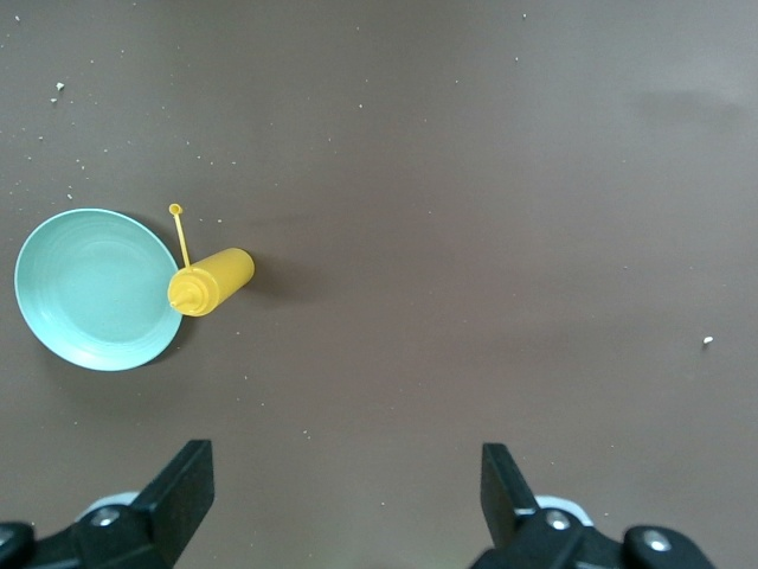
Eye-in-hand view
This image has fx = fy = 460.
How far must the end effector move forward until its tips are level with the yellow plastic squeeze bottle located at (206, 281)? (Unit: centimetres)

26.6 centimetres.

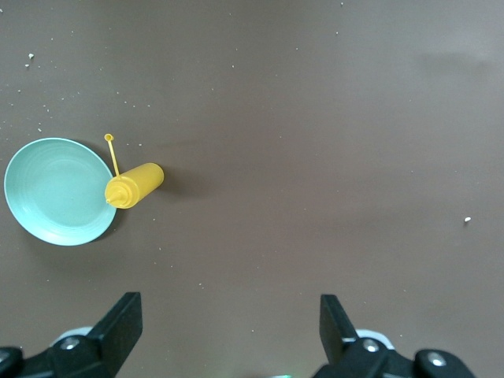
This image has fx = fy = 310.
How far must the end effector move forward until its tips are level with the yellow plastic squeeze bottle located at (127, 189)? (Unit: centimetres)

25.9 centimetres.

